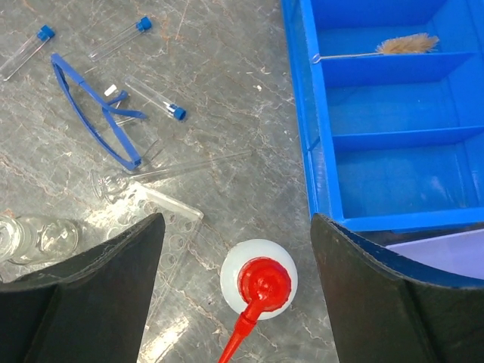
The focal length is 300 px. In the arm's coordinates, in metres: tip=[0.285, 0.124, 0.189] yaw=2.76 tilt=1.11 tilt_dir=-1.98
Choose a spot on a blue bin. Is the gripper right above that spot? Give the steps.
Blue bin: pixel (390, 124)
Spot straight below the gripper: (229, 241)
Gap right in the image: about 0.191 m
Gap up in the image: about 0.136 m
Image right, in the arm's axes = (cos(yaw), sin(yaw)) = (cos(2.76), sin(2.76)) = (-0.928, 0.372)
Image up, in the arm's axes = (-sin(yaw), cos(yaw)) = (-0.372, -0.928)
Move = gap right * image right + gap up * image up = 0.191 * (-0.928, 0.372) + 0.136 * (-0.372, -0.928) = (-0.228, -0.055) m
New position = tip + move = (0.285, 0.124) + (-0.228, -0.055) = (0.057, 0.069) m
Length of the move = sqrt((-0.228)^2 + (-0.055)^2) = 0.235 m
Lined up (within 0.02 m)? 0.235 >= 0.02, so no
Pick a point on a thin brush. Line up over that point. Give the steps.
Thin brush: pixel (419, 43)
Spot straight below the gripper: (229, 241)
Gap right in the image: about 0.219 m
Gap up in the image: about 0.224 m
Image right, in the arm's axes = (cos(yaw), sin(yaw)) = (cos(2.76), sin(2.76)) = (-0.928, 0.372)
Image up, in the arm's axes = (-sin(yaw), cos(yaw)) = (-0.372, -0.928)
Move = gap right * image right + gap up * image up = 0.219 * (-0.928, 0.372) + 0.224 * (-0.372, -0.928) = (-0.287, -0.126) m
New position = tip + move = (0.285, 0.124) + (-0.287, -0.126) = (-0.002, -0.002) m
Length of the move = sqrt((-0.287)^2 + (-0.126)^2) = 0.313 m
Lined up already (within 0.02 m)? 0.313 >= 0.02, so no
